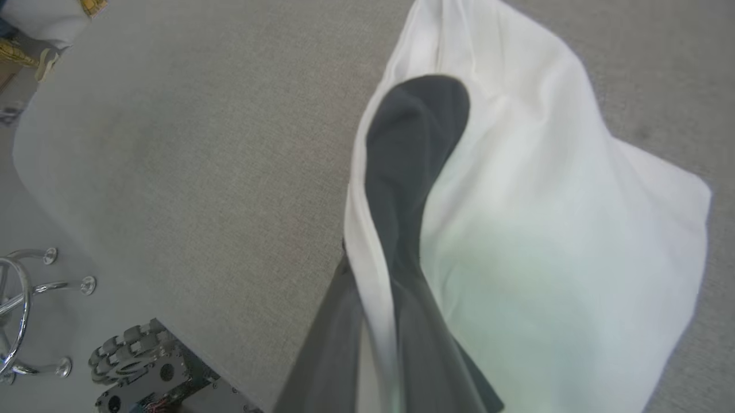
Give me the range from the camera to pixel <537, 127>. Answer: It's about 173 mm away.
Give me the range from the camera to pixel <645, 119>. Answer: It's about 167 mm away.
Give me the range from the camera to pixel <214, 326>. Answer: It's about 206 mm away.
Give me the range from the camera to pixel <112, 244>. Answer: It's about 247 mm away.
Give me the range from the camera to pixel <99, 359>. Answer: It's about 374 mm away.
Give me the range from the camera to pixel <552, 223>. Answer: It's about 160 mm away.
